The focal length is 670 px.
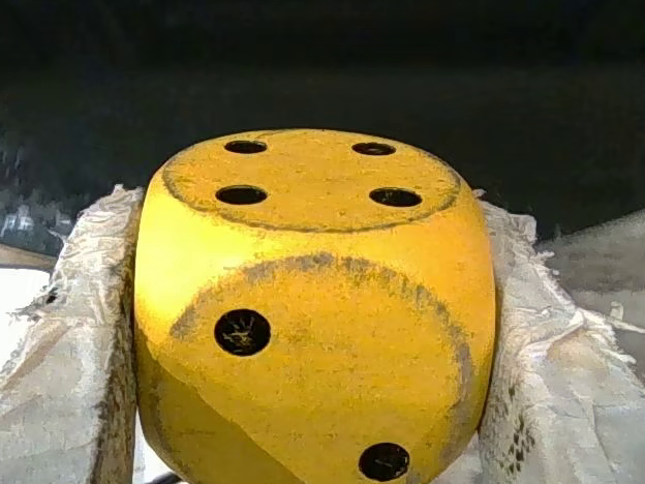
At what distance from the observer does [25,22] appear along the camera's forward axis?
33.6cm

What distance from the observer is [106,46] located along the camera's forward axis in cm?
33.1

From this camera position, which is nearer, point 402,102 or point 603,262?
point 402,102

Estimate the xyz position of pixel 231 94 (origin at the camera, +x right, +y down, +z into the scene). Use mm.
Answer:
(-46, -72, 323)

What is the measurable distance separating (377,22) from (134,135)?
131 millimetres

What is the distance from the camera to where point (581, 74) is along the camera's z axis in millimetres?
323

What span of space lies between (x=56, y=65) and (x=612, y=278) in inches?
23.87

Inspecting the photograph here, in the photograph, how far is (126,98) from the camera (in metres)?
0.324

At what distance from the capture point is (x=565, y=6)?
332mm

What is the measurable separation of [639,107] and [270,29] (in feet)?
0.573

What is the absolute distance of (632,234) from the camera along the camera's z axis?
750 mm

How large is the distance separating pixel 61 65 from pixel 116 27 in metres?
0.034

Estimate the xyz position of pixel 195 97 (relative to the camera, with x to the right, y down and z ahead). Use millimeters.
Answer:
(-63, -71, 323)

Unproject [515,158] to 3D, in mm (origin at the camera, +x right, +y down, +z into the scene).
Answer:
(85, -37, 313)

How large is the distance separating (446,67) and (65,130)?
0.188 meters

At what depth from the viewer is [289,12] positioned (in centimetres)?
33.4

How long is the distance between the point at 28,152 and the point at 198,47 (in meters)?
0.100

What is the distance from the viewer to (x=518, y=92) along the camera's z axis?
32.1cm

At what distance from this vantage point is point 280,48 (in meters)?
0.329
